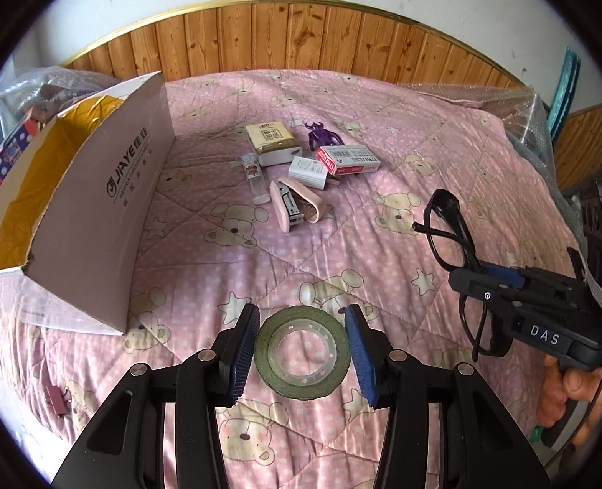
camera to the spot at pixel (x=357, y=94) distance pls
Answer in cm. 44.7 centimetres
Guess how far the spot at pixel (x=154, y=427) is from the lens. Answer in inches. 1.8 inches
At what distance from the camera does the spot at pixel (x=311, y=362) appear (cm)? 16.2 centimetres
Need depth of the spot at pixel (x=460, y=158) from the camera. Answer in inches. 13.7 inches
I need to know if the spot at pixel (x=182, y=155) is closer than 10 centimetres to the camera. No
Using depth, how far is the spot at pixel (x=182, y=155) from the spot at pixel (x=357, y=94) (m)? 0.396 metres
